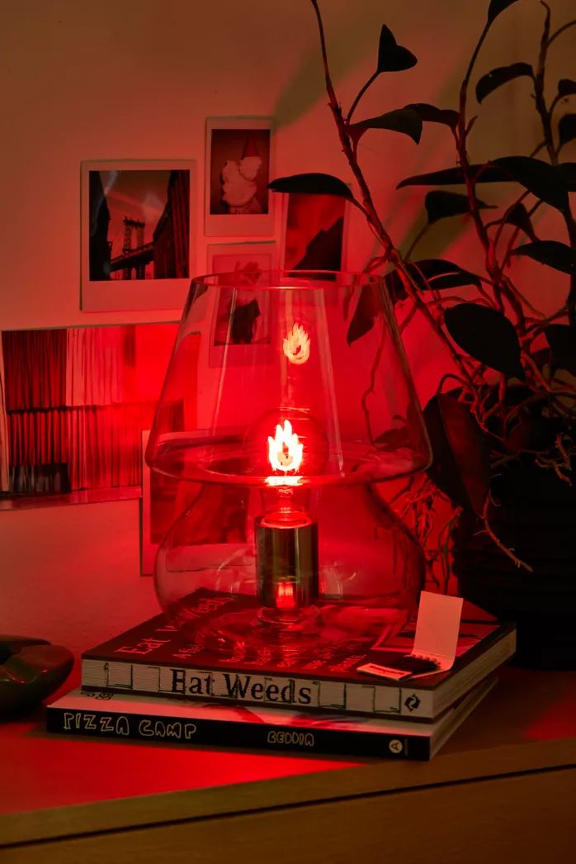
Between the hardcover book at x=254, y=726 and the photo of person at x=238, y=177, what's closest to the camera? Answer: the hardcover book
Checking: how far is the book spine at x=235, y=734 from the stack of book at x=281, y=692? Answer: 0.040 m
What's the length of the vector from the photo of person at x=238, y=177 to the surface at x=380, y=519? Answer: 0.298 m
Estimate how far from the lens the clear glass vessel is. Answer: 1.011 m
